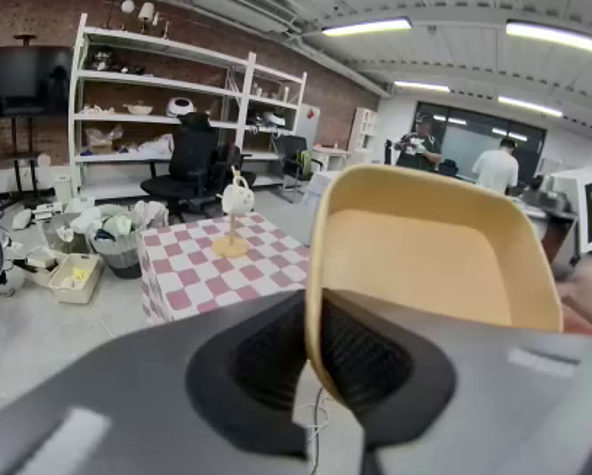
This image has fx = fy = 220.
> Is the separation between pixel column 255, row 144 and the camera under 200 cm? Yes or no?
No.
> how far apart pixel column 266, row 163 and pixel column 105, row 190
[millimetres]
2516 mm.
